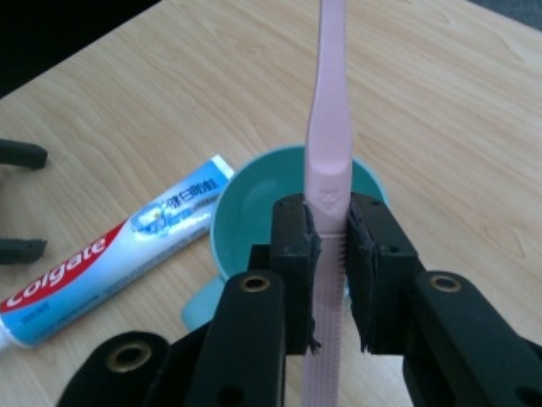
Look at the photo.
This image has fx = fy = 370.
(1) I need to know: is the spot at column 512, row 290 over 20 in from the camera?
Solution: no
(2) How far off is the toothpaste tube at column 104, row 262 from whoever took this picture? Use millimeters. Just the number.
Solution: 265
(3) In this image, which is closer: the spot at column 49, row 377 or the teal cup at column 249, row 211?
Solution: teal cup at column 249, row 211
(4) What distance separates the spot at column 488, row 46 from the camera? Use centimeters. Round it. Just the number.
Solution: 34
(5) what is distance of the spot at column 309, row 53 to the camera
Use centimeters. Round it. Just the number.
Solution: 37
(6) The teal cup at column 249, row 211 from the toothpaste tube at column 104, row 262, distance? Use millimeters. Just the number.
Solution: 122
